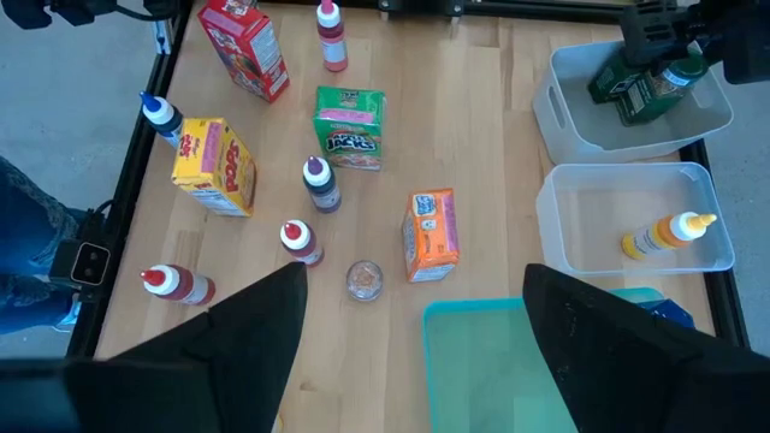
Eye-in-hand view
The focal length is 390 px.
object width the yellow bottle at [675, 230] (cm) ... 3.3
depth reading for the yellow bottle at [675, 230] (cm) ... 39.9
